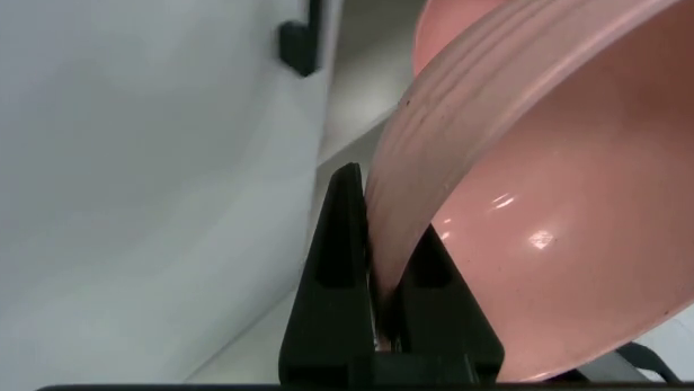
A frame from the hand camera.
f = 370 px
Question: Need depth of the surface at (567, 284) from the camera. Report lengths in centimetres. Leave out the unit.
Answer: 15.4

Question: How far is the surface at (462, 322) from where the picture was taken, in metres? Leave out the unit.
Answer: 0.069

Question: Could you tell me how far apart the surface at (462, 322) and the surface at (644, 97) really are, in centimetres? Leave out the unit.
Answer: 11.2

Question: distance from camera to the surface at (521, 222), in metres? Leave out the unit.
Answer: 0.154

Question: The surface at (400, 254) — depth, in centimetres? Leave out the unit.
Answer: 7.8

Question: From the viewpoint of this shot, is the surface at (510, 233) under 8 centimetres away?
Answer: no

